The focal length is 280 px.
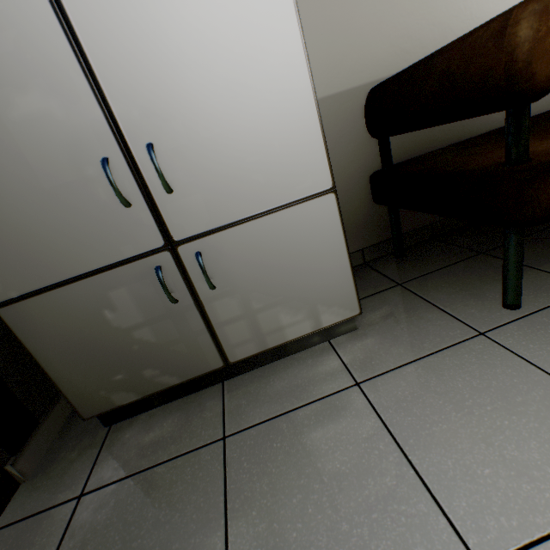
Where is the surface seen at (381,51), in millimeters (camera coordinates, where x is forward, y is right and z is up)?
(1450, 564, 1176)

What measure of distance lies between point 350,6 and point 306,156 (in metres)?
1.07

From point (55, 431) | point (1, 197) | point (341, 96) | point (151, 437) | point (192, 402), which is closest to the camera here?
point (1, 197)

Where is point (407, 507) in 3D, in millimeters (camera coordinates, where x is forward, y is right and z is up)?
(632, 305, -535)

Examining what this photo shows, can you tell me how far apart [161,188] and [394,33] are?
150 cm

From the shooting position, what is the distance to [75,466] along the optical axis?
3.38 feet

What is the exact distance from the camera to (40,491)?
3.19ft

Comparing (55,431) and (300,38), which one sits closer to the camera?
(300,38)

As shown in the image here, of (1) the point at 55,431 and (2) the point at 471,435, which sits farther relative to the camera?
(1) the point at 55,431

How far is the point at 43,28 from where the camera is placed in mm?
692

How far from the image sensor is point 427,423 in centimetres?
79

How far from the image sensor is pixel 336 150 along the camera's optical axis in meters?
1.57

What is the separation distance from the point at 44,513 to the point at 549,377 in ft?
5.33

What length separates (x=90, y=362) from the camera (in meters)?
1.01

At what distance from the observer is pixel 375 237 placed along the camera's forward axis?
5.92 feet

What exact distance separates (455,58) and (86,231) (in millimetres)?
1280

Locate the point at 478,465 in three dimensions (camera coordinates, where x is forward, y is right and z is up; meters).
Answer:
(0.66, 0.49, -0.46)

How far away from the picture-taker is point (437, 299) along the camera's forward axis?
1.27 meters

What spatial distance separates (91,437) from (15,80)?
4.12 feet

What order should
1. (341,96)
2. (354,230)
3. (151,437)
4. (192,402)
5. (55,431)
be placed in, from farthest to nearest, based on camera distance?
(354,230), (341,96), (55,431), (192,402), (151,437)

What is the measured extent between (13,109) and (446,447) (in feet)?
4.76

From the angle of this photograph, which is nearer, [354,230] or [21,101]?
[21,101]

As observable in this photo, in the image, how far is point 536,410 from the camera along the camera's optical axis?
0.73 m
